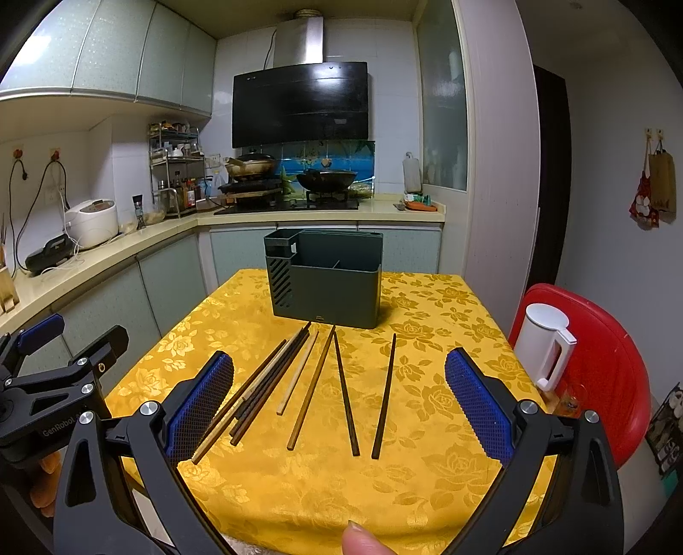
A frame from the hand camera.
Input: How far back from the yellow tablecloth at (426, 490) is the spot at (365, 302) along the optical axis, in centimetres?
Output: 26.7 centimeters.
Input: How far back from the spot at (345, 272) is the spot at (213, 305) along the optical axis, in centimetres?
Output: 12.2 centimeters.
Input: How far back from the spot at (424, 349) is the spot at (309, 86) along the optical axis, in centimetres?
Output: 82.3 centimeters.
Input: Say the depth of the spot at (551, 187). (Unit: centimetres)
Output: 136.0 centimeters.
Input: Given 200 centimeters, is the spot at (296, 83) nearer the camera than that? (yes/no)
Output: Yes.
